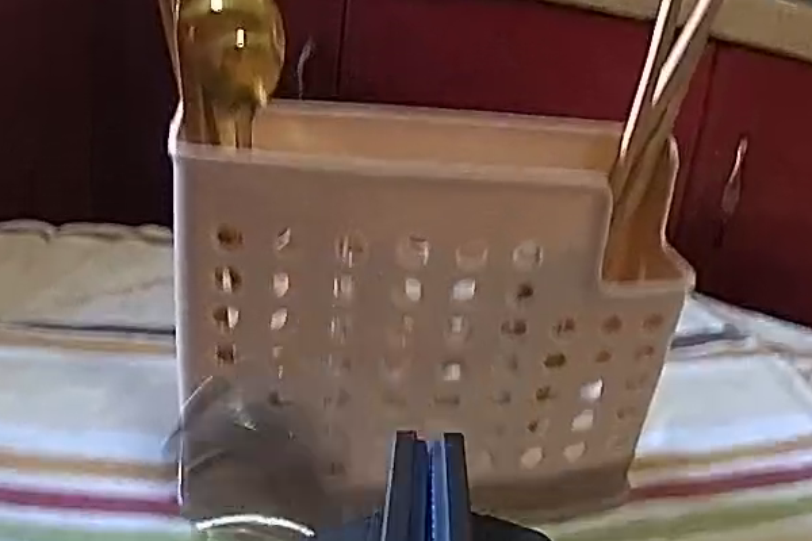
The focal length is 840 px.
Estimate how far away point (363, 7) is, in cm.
79.5
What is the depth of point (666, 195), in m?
0.32
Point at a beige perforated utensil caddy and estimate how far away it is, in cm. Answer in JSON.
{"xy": [379, 268], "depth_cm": 25.8}
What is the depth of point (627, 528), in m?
0.32
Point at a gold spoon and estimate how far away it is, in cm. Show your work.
Location: (229, 25)
Endpoints: (180, 57), (284, 57)
Apparent size = 284 - 180 = 104 px
Physical size: about 3.6 cm
Depth = focal length * physical size / apparent size = 840 * 3.6 / 104 = 29.1 cm
